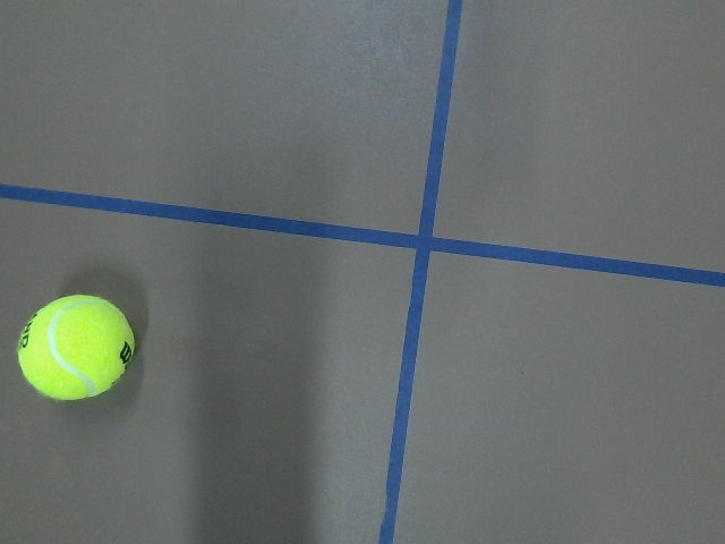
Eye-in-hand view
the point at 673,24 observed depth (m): 0.377
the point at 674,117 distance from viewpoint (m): 0.377
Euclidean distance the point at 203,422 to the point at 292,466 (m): 0.073
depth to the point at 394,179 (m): 0.380
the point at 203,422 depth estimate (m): 0.382
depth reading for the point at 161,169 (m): 0.383
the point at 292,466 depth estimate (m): 0.381
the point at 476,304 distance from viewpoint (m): 0.379
